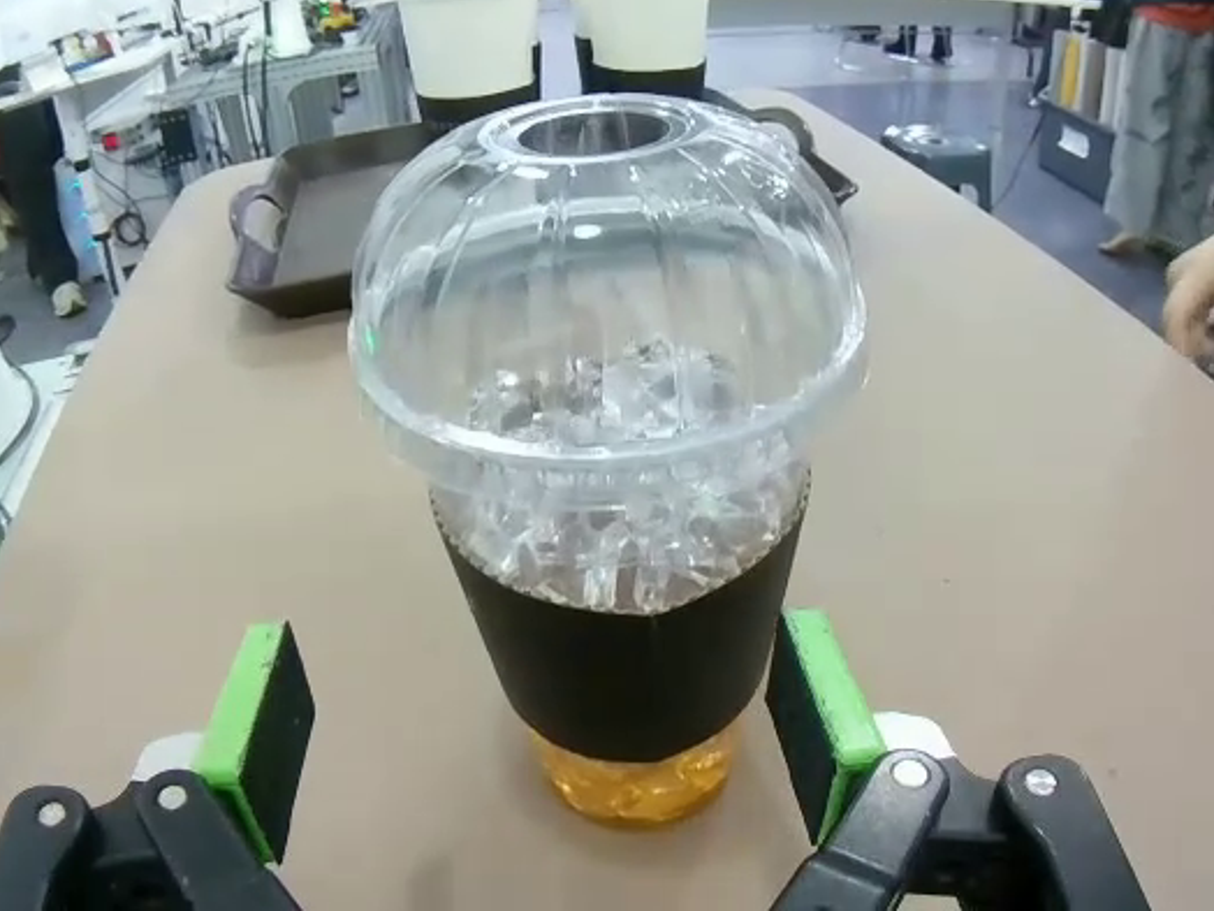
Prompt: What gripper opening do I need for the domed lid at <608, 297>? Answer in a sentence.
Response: It's about 0.081 m across.

